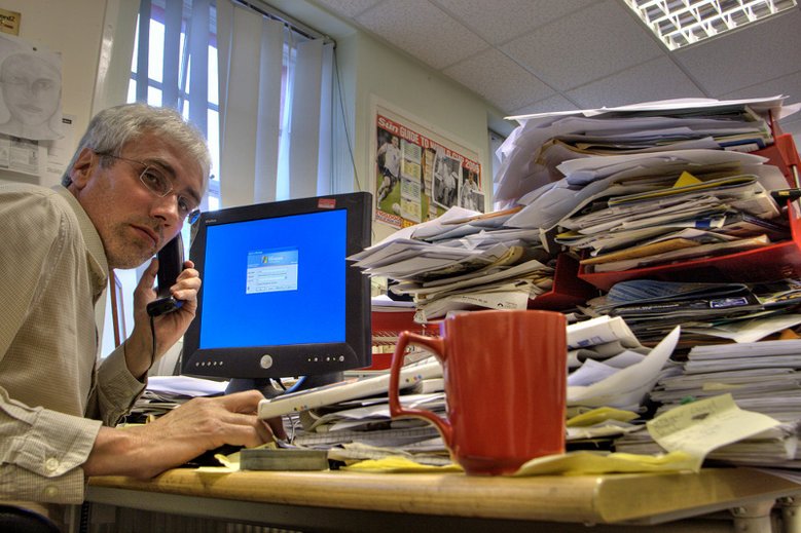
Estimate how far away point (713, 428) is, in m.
0.46
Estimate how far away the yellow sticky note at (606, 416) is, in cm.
51.5
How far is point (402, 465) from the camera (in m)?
0.53
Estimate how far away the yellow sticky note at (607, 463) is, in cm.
40.2
